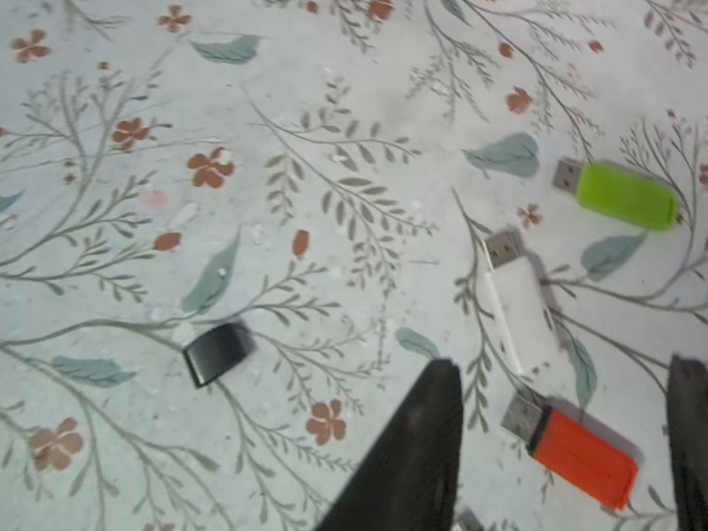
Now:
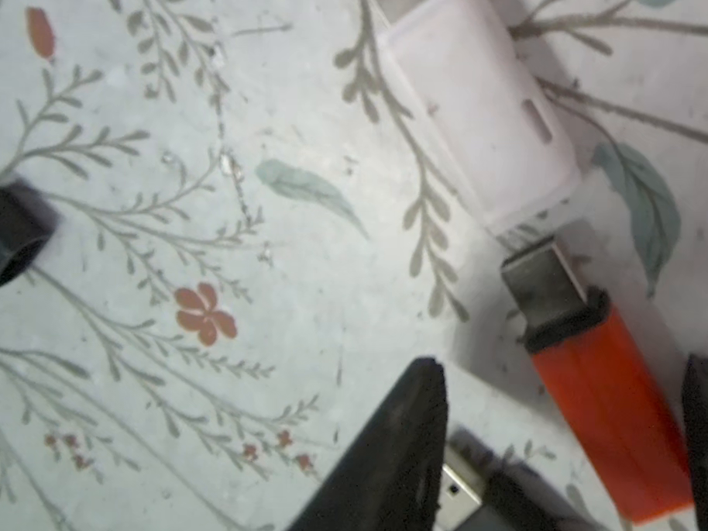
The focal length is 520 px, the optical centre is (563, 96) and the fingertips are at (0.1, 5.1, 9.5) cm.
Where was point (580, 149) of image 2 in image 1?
[559, 339]
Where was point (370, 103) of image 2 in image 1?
[466, 305]
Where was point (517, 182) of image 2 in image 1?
[535, 347]
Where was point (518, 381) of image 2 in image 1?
[507, 475]
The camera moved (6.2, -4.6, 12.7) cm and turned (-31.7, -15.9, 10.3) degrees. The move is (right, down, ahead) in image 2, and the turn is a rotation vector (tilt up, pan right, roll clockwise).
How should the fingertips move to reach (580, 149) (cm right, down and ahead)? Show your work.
Same point in image 1: (559, 339)
Lens distortion: small
Without the rotation = (559, 339) rotated by (31.7, 15.9, -10.3) degrees = (720, 22)
Shift in x = 720 - 580 = 140 px
Pixels from centre = 720 - 563 = 157 px
Depth = (focal length * move right - pixels from centre * move ahead) / shift = (520 * 6.2 - 157 * 12.7) / 140 = (3224 - 1993.9) / 140 = 1230.1 / 140 = 8.8 cm
Right of the camera = (x - centre x) * depth / focal length = (580 - 563) * 8.8 / 520 = 0.3 cm
Down from the camera = (y - centre y) * depth / focal length = (149 - 96) * 8.8 / 520 = 0.9 cm
From the fingertips = (right, down, depth) - fingertips = (0.3, 0.9, 8.8) - (0.1, 5.1, 9.5) = (0.2, -4.2, -0.7) cm
If I closed now, would that point be between the fingertips? no
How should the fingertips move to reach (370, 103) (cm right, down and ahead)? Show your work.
Same point in image 1: (466, 305)
Lens distortion: small
Without the rotation = (466, 305) rotated by (31.7, 15.9, -10.3) degrees = (627, 6)
Shift in x = 627 - 370 = 257 px
Pixels from centre = 627 - 563 = 64 px
Depth = (focal length * move right - pixels from centre * move ahead) / shift = (520 * 6.2 - 64 * 12.7) / 257 = (3224 - 812.8) / 257 = 2411.2 / 257 = 9.4 cm
Right of the camera = (x - centre x) * depth / focal length = (370 - 563) * 9.4 / 520 = -3.5 cm
Down from the camera = (y - centre y) * depth / focal length = (103 - 96) * 9.4 / 520 = 0.1 cm
From the fingertips = (right, down, depth) - fingertips = (-3.5, 0.1, 9.4) - (0.1, 5.1, 9.5) = (-3.6, -5.0, -0.1) cm
If I closed now, would that point be between the fingertips? no
